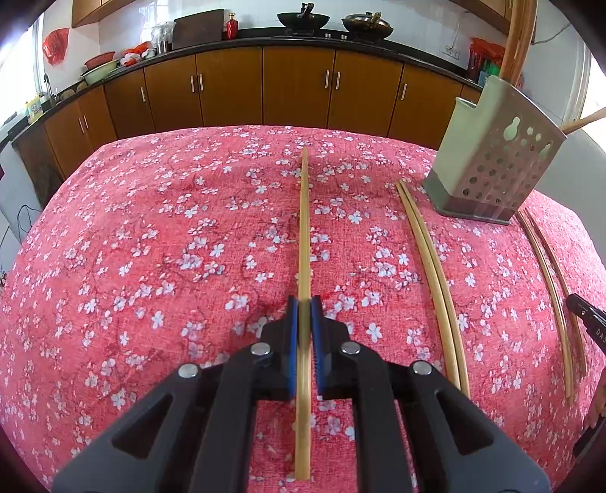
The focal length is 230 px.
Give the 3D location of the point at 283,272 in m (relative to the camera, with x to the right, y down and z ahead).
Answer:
(-0.011, 0.015, 0.144)

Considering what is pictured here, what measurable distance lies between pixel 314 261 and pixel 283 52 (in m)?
1.27

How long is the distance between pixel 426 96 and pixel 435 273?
4.630 ft

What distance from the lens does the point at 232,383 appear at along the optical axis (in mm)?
58

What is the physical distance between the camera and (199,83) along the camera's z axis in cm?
100.0

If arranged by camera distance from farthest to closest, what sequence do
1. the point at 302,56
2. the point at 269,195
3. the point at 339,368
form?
the point at 302,56
the point at 269,195
the point at 339,368

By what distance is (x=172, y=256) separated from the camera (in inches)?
5.64

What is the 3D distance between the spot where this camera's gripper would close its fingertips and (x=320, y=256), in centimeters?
4.0

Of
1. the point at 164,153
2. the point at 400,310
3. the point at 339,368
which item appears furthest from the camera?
the point at 164,153

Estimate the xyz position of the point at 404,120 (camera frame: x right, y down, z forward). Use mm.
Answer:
(629, -777, 1165)

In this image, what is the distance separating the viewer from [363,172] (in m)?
0.22

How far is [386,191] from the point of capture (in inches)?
8.16

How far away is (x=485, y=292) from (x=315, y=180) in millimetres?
178

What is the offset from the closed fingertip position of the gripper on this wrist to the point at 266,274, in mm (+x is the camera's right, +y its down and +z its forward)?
(-22, -18, 11)

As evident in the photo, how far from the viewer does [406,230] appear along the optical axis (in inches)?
6.96

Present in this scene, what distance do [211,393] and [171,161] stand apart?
0.804 ft

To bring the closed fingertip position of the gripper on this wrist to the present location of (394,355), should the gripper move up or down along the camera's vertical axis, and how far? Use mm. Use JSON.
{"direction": "down", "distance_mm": 26}

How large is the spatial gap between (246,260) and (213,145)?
17.7 centimetres

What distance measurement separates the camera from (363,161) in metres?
0.23

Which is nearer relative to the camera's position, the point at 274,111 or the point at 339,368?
the point at 339,368

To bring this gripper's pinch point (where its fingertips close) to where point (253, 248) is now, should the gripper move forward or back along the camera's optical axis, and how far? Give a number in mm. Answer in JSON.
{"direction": "forward", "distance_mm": 23}

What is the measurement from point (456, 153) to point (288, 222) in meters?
0.16

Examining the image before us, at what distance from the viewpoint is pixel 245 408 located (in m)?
0.05

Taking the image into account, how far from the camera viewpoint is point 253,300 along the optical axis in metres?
0.13

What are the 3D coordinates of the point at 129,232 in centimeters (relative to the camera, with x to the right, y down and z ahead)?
(-14.2, -1.2, 15.4)

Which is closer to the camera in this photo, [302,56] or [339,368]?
[339,368]

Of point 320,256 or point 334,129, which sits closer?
point 320,256
